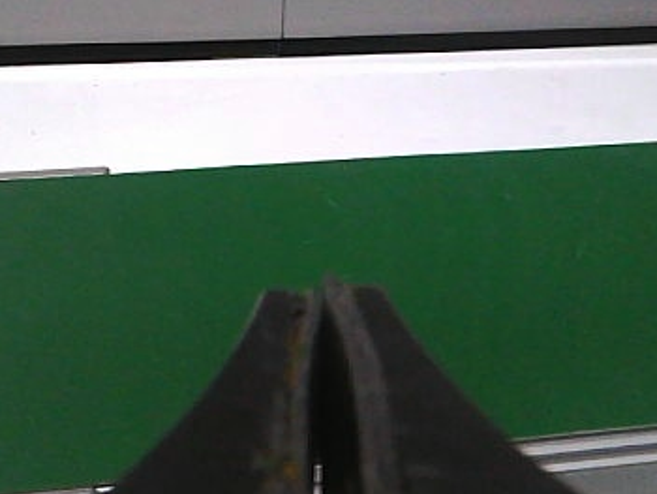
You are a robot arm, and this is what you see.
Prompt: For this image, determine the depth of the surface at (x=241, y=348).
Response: The range from the camera to the surface at (x=241, y=348) is 10.1 cm.

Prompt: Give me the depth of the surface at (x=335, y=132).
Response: The distance between the lens and the surface at (x=335, y=132) is 54.8 cm.

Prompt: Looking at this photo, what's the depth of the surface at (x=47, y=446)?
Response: From the lens, the surface at (x=47, y=446) is about 32.0 cm away.

